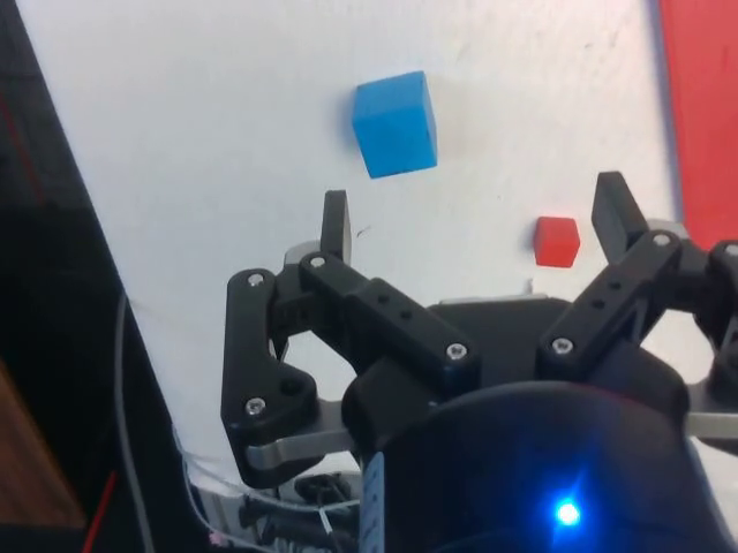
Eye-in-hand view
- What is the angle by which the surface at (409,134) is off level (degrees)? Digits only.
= 3
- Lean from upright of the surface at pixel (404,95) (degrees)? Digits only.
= 0
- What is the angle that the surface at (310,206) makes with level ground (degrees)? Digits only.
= 0
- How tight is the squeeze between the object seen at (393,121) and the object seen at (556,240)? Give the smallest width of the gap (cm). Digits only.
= 12
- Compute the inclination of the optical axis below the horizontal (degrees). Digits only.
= 48
